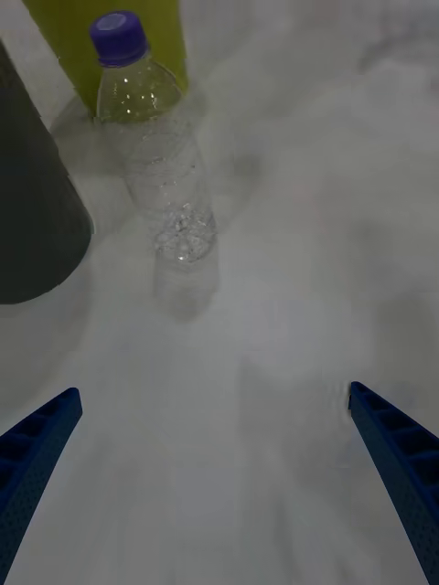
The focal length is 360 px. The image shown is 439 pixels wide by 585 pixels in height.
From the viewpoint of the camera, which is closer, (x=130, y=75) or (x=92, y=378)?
(x=130, y=75)

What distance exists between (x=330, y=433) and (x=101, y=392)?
0.192 meters

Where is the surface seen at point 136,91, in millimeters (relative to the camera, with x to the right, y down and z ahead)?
(-52, -129, 227)

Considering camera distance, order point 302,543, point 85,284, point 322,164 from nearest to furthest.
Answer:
1. point 302,543
2. point 85,284
3. point 322,164

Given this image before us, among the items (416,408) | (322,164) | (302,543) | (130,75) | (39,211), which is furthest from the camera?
(322,164)

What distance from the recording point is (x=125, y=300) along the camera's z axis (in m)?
0.355

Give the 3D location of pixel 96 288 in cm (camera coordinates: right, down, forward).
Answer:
(-12.4, -0.6, 36.6)

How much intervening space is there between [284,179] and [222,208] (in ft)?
0.259

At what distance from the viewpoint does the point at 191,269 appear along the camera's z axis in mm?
362

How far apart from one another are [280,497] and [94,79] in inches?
19.36

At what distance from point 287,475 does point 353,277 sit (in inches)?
7.11

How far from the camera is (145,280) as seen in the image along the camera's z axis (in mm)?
363

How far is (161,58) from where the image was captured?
17.23 inches

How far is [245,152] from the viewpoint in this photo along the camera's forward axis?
1.423 feet

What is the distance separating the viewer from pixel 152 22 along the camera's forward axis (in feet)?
1.313

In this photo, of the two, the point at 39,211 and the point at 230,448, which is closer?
the point at 230,448

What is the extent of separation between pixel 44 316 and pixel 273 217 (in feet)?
0.840

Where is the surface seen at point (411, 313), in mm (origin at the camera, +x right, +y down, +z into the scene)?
(166, 17, 308)

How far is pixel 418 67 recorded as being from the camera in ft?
1.530

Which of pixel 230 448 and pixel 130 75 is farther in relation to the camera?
pixel 230 448

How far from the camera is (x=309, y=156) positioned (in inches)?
16.36

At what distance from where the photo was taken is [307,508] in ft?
0.821

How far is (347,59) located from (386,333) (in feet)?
1.343
